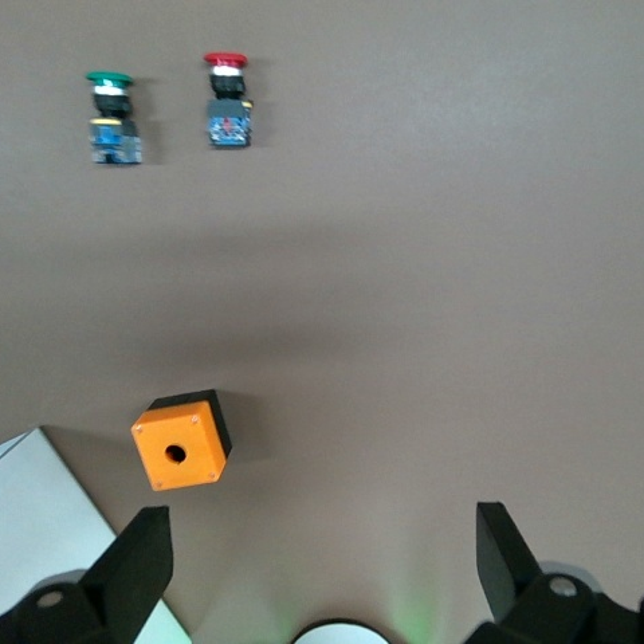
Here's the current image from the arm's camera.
Compared with the fingertips, the red cap at <228, 59> sits off to the side by 4.0 in left.
The lateral move that lines the hand up with the orange box at <181, 436> is 6.5 in left.
The approach depth from the fingertips to the red cap at <228, 59> is about 12.7 in.
